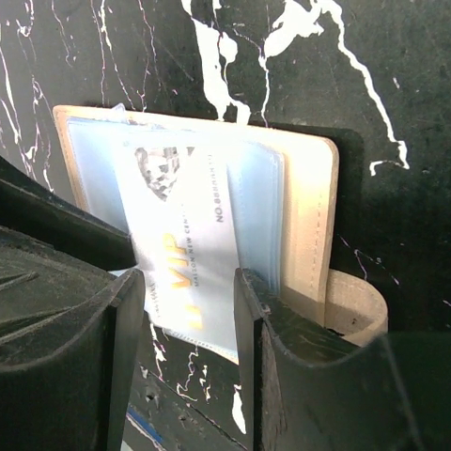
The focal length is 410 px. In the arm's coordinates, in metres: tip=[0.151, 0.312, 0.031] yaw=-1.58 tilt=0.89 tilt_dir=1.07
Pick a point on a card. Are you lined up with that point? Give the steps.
Card: at (185, 226)
Going straight down, the gripper lands at: (210, 265)
Gap right in the image ≈ -0.012 m
Gap up in the image ≈ 0.013 m
Image right, in the arm's axes = (cos(yaw), sin(yaw)) = (cos(-1.58), sin(-1.58)) = (-0.009, -1.000)
Image up, in the arm's axes = (-sin(yaw), cos(yaw)) = (1.000, -0.009)
Move = gap right × image right + gap up × image up = -0.012 × (-0.009, -1.000) + 0.013 × (1.000, -0.009) = (0.013, 0.012) m
Goal = tip + move = (0.151, 0.312) + (0.013, 0.012) = (0.164, 0.324) m
Distance to move = √(0.013² + 0.012²) = 0.018 m
Lined up (within 0.02 m)? 0.018 < 0.02, so yes
